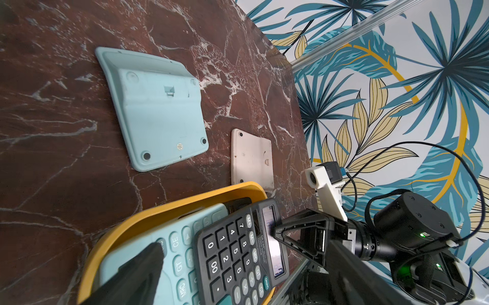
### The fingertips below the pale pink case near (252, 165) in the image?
yes

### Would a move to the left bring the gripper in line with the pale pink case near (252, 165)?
no

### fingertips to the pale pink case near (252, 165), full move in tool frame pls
right 1.8 centimetres, down 10.0 centimetres and forward 24.8 centimetres

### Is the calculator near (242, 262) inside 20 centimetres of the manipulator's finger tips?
yes

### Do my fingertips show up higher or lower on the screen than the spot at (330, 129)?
lower

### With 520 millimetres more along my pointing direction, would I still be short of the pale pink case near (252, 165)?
no

